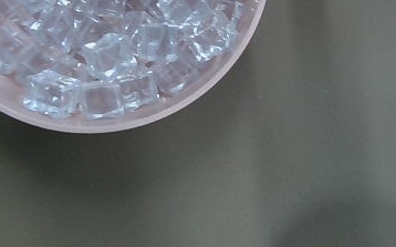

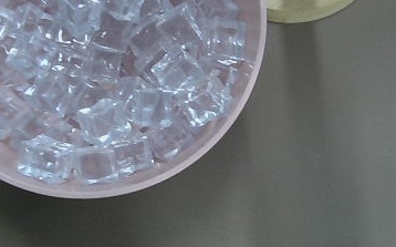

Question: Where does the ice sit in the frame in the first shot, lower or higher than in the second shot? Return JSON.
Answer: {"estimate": "higher"}

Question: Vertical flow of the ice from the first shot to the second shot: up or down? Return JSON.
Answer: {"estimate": "down"}

